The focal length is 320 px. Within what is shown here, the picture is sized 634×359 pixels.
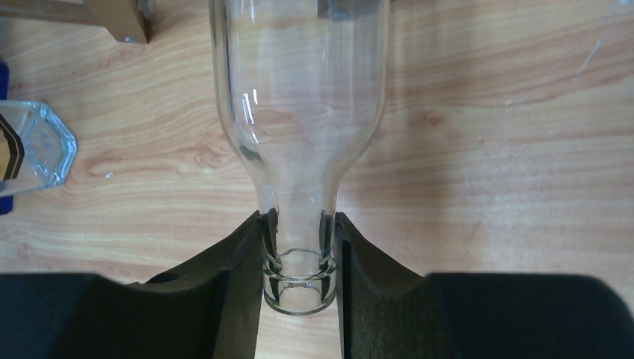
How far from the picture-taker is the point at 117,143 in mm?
261

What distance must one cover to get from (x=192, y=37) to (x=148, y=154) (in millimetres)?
96

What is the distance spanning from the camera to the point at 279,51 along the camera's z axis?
0.435ft

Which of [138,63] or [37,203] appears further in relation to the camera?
[37,203]

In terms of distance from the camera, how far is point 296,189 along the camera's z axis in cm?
13.0

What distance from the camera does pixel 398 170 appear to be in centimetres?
17.4

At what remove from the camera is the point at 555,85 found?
0.461 ft

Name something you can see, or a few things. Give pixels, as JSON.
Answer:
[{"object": "clear glass wine bottle", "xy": [298, 98]}]

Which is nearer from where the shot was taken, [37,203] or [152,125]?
[152,125]

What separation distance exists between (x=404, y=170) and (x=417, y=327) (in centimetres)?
13.7

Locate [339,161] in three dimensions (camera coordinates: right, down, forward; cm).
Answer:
(1.1, -0.7, 13.4)

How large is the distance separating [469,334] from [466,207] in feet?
0.484

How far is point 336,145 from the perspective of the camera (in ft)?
0.437

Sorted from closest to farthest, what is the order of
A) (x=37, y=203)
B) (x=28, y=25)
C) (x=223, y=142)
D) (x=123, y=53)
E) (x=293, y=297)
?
(x=293, y=297)
(x=223, y=142)
(x=123, y=53)
(x=28, y=25)
(x=37, y=203)

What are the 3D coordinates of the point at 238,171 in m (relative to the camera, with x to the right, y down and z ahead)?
(-0.051, -0.004, 0.217)

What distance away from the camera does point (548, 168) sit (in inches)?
5.77

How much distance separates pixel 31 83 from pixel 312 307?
1.115 feet

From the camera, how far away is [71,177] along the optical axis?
0.964 ft
